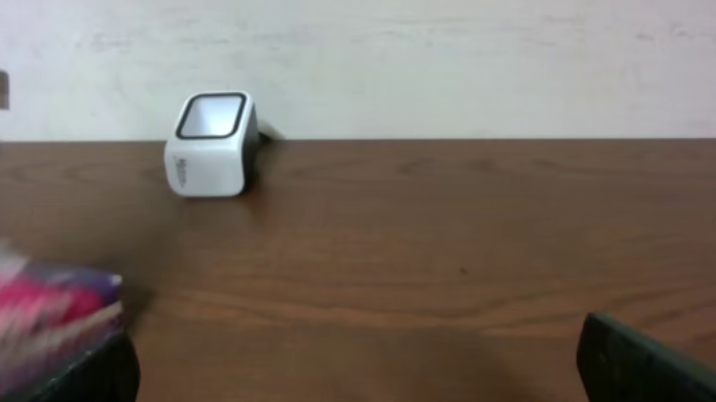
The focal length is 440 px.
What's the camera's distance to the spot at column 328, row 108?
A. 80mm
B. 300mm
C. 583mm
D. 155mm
C.
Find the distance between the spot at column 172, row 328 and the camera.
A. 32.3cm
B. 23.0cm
A.
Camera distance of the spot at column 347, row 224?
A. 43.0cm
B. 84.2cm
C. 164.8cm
A.
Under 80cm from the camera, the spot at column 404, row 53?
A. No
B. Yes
B.
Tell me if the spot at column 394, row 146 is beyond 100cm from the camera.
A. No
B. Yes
A.
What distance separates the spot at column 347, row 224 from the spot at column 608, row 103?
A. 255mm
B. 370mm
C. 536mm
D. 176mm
B.
